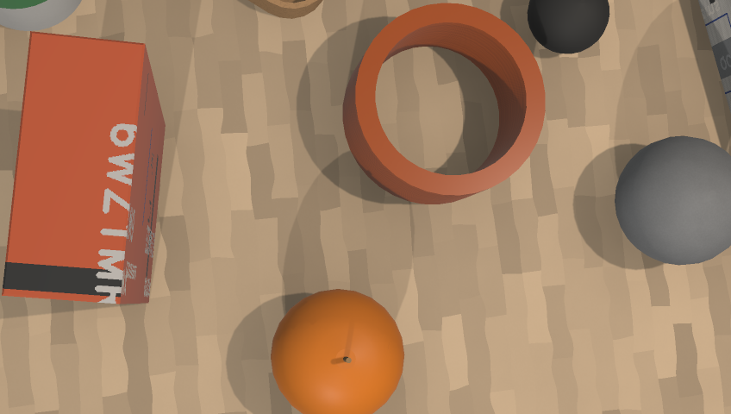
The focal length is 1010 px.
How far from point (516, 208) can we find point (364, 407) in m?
0.14

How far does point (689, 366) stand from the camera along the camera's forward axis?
0.55 m

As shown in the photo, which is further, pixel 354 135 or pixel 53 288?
pixel 354 135

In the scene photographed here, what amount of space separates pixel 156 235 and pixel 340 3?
156mm

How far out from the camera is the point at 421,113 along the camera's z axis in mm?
543

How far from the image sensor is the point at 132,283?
393mm

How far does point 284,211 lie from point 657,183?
0.19m

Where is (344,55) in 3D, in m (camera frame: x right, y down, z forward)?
(-0.011, -0.080, 0.539)

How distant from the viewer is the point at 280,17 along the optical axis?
53.6cm

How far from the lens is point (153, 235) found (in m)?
0.50

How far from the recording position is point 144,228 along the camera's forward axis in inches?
17.06

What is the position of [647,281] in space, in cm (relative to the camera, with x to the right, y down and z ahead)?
(15.4, 4.1, 55.4)

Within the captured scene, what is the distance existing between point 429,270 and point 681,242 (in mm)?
128

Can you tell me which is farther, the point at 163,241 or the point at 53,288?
the point at 163,241

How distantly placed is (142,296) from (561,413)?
231mm

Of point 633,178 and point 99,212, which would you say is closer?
point 99,212

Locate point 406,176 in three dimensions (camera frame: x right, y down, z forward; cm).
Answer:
(2.0, -1.5, 48.9)

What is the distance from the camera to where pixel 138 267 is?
41.8cm

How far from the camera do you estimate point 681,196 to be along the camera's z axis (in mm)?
493

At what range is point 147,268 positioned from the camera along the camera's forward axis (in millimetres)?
480

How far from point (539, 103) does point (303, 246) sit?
140 mm
